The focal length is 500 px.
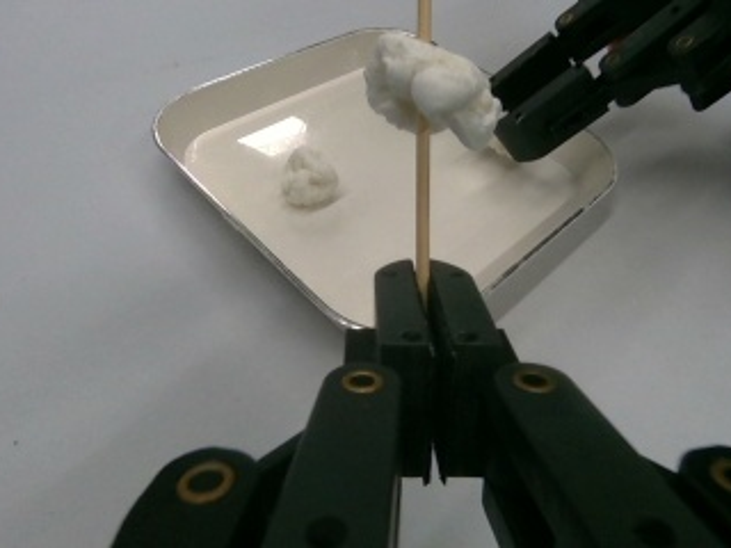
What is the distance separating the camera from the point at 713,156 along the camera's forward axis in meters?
0.246

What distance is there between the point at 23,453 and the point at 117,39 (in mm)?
225

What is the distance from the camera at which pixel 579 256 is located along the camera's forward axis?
0.640ft

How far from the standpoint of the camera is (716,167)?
0.785 ft

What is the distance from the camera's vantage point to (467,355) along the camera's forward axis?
0.073 m

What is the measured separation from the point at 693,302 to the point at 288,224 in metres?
0.155

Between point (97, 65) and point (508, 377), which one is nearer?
point (508, 377)

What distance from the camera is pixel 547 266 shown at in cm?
19.0

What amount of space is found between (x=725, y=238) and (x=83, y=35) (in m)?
0.330

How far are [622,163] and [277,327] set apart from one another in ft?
0.600

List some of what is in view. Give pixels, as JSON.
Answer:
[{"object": "thin skewer", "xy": [423, 172]}]

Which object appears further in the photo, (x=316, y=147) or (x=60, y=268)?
(x=316, y=147)

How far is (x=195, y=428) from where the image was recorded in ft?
0.460

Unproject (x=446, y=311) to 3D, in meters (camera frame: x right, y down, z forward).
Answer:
(0.014, 0.006, 0.083)

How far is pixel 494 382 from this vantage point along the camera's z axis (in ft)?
0.217

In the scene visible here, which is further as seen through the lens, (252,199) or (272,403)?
(252,199)

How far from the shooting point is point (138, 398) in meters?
0.144

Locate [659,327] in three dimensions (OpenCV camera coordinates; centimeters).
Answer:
(10.5, 1.9, 17.6)
